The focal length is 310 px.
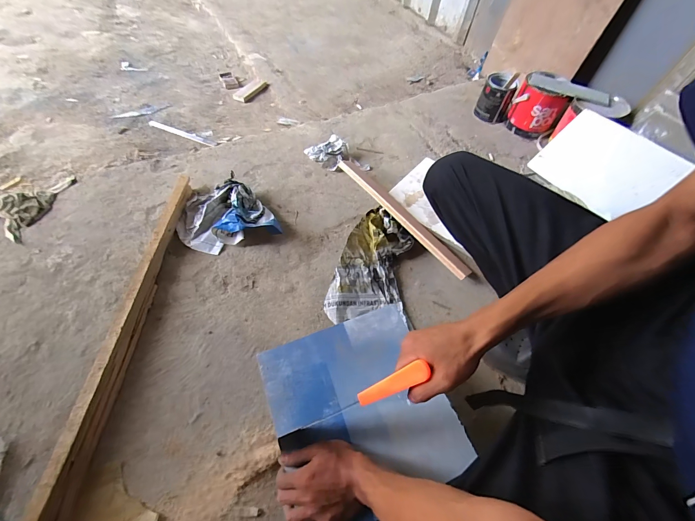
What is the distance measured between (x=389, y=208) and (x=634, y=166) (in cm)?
70.9

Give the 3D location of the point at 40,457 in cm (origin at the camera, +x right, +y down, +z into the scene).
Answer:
(-51.0, 32.6, 50.9)

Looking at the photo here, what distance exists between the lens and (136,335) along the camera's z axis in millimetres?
630

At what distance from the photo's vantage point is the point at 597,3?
983 mm

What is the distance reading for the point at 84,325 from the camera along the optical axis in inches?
24.96

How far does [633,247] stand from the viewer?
319 mm

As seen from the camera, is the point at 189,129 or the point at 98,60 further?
the point at 98,60

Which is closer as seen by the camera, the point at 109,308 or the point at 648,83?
the point at 109,308

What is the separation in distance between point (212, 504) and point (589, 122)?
131.5 centimetres

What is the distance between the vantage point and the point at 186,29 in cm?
142.5

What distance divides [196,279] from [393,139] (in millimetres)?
781

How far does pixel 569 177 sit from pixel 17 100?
1.842 meters

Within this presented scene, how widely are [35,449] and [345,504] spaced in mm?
532

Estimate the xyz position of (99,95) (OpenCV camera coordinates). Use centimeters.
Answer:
(-89.5, -59.6, 110.7)

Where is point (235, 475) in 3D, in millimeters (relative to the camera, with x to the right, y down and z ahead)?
(-186, 357, 510)

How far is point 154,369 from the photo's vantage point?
1.949ft

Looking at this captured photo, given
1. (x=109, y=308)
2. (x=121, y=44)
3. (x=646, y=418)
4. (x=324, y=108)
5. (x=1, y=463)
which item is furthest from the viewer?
(x=121, y=44)

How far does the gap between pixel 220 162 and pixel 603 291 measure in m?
0.943

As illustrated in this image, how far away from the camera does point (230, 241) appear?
0.755m

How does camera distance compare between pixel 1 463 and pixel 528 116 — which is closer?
pixel 1 463

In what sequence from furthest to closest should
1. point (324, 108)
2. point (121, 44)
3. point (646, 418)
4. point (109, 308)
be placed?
point (121, 44) > point (324, 108) > point (109, 308) > point (646, 418)

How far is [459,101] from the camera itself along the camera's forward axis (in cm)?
123.6

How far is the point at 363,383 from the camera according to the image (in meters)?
0.521
